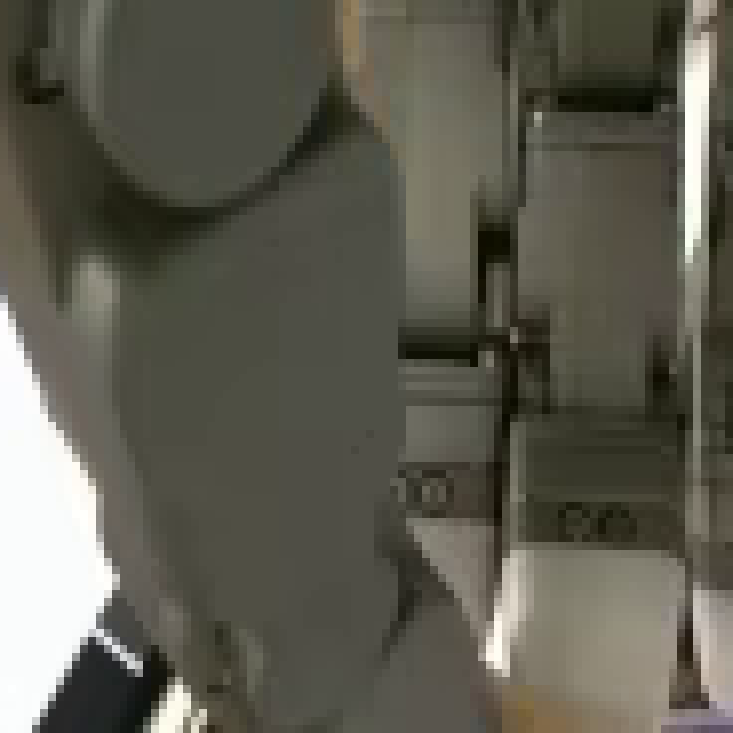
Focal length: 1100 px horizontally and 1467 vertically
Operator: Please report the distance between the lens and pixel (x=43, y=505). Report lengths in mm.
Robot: roughly 884 millimeters
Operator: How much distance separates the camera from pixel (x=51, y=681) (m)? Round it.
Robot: roughly 0.86 meters
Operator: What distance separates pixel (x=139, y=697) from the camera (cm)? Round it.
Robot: roughly 87 centimeters
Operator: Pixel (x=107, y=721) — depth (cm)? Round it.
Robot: roughly 87 centimeters
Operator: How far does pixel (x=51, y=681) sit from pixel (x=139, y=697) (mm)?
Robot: roughly 64 millimeters
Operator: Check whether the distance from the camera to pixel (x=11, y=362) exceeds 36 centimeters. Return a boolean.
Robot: true
